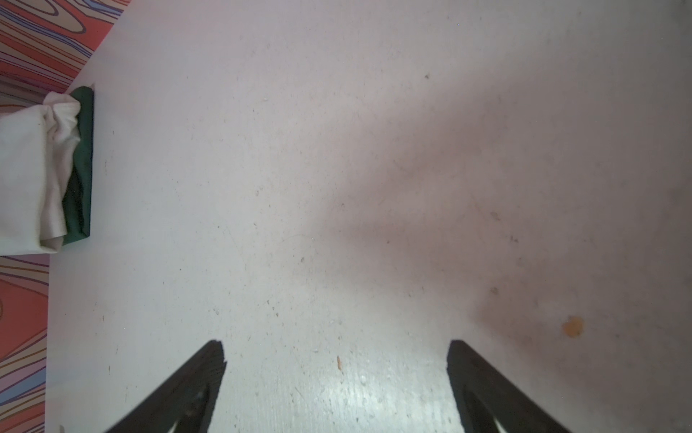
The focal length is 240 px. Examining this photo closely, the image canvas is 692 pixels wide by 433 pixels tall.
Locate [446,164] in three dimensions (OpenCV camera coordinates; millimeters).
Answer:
(55, -23, 118)

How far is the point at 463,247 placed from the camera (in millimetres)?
112

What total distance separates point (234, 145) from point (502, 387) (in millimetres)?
214

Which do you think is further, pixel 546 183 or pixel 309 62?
pixel 309 62

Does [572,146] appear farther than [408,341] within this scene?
No

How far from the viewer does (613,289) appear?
0.286 feet

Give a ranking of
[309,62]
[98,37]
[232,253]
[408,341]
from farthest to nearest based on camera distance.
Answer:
[98,37], [232,253], [309,62], [408,341]

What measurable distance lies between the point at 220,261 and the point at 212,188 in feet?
0.202

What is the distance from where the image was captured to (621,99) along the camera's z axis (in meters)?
0.088

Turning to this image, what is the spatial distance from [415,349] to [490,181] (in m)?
0.084

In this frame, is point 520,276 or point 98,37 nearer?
point 520,276

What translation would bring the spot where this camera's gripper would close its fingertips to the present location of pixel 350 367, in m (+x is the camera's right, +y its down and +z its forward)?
(0.011, 0.032, 0.045)

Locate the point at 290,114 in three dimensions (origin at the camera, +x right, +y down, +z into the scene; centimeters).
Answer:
(-3.1, -6.8, 17.3)

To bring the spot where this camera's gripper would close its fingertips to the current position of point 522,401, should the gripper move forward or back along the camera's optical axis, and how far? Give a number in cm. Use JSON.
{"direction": "back", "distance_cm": 3.1}

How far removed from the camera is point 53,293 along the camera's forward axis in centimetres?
47.9

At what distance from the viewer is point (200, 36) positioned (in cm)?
24.3

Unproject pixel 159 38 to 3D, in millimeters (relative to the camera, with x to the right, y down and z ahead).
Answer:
(-208, -199, 290)

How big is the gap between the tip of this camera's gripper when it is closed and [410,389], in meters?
0.058

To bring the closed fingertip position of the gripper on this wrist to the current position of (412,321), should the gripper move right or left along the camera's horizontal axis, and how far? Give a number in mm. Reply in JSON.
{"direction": "right", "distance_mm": 41}

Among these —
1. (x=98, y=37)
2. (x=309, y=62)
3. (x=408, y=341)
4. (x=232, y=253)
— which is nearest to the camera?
(x=408, y=341)

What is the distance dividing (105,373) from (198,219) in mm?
283

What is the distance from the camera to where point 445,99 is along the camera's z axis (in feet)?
0.393

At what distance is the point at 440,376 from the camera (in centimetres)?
11.5

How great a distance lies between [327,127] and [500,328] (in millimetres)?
135

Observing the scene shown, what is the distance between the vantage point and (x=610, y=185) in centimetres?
8.9

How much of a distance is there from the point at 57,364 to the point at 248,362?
1.755ft

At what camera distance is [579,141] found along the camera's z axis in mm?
94
